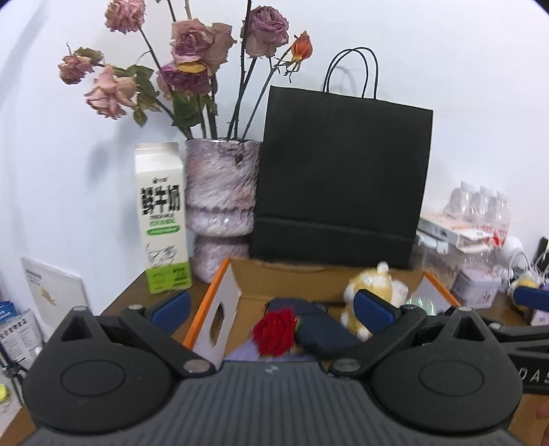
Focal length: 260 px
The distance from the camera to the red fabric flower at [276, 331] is 257 mm.
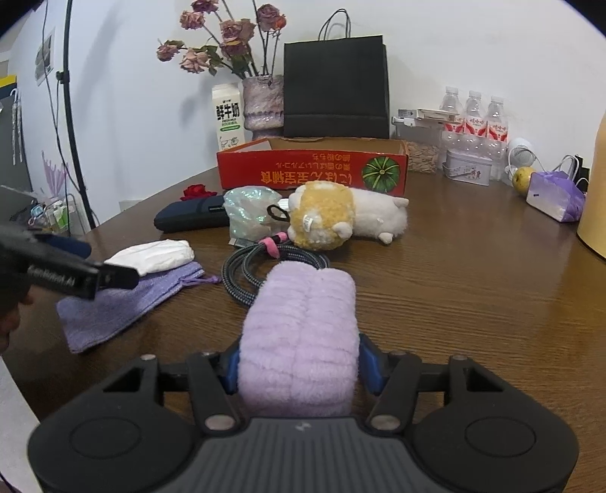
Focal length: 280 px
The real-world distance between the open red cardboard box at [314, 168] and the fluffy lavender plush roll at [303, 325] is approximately 363 mm.
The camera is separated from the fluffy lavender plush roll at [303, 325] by 112 mm.
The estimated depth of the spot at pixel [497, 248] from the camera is 276 mm.
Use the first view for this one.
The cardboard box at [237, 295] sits 376 mm from the camera.
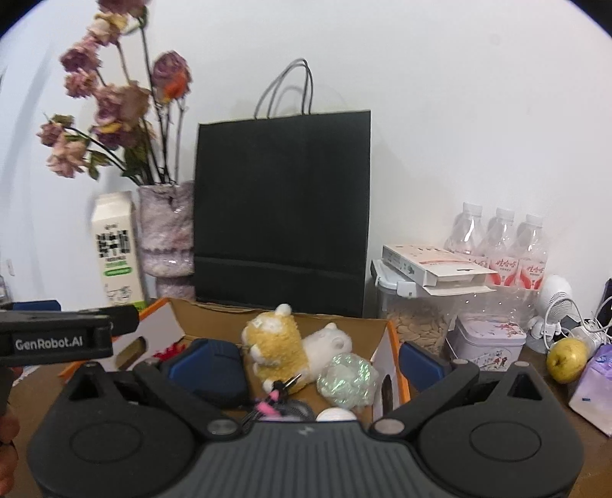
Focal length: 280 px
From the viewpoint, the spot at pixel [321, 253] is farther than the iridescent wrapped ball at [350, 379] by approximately 86 mm.
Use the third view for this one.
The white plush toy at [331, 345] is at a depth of 317 mm.
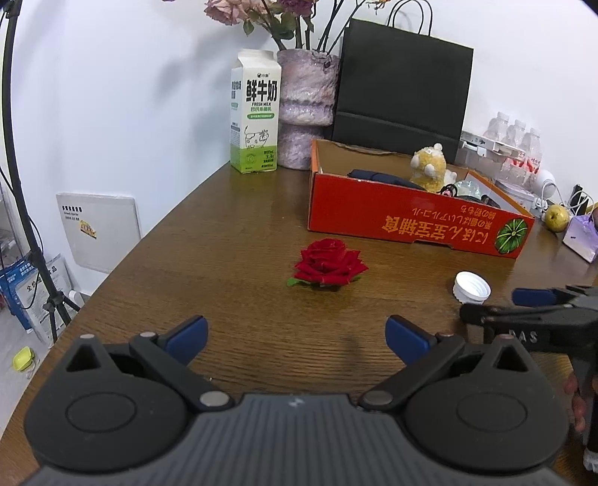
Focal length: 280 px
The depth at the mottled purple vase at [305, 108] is 462 mm.
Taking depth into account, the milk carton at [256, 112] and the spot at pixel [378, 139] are 232 mm apart.
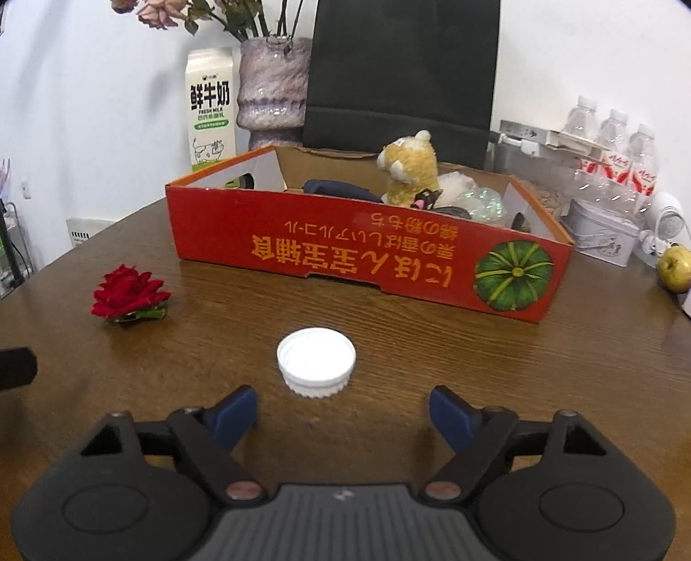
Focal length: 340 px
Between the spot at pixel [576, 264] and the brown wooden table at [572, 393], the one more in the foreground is the brown wooden table at [572, 393].
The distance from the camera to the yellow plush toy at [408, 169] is 318 mm.
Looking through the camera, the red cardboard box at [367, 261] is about 245 mm away.
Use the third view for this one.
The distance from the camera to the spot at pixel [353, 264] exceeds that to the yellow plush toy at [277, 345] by 70 mm.
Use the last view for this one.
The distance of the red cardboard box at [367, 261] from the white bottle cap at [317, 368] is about 102 mm.
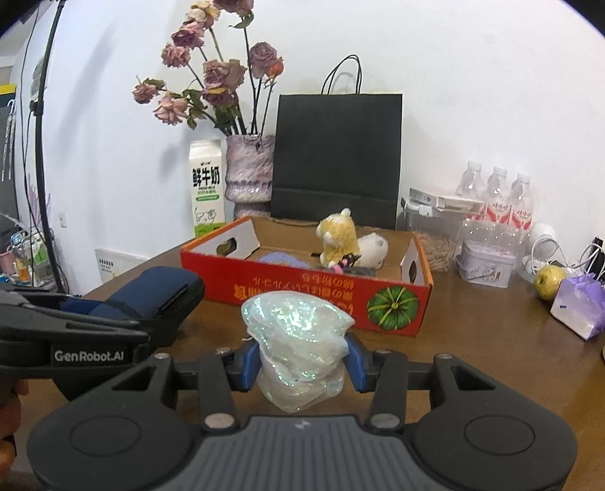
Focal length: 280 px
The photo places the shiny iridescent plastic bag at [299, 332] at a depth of 120 mm.
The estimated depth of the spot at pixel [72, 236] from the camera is 1101 mm.
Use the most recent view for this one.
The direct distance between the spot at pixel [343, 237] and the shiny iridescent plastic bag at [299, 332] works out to 315 mm.
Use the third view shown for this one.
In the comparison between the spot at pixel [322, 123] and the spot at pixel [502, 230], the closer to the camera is the spot at pixel [322, 123].
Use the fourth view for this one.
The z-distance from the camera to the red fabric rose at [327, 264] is 222 mm.
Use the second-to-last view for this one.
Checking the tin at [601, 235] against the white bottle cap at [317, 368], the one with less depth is the white bottle cap.
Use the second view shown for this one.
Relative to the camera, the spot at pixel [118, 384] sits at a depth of 67 mm.
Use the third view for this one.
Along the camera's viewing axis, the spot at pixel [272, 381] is 287 mm out.
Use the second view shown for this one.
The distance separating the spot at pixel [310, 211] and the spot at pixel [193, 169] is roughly 874 mm.
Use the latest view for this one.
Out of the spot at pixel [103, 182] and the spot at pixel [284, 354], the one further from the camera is the spot at pixel [103, 182].
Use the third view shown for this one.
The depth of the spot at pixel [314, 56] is 369 mm.
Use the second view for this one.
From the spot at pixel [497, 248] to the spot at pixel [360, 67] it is 489 mm.
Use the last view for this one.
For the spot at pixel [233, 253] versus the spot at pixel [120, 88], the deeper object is the spot at pixel [120, 88].
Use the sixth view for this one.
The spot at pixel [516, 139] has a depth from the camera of 432 mm.
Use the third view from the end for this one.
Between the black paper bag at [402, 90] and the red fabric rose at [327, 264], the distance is 414 mm.
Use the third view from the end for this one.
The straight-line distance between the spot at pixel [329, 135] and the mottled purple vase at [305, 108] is 80 mm.
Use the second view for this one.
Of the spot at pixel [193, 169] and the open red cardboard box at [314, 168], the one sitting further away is the spot at pixel [193, 169].
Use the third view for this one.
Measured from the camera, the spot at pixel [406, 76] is 349 mm away.
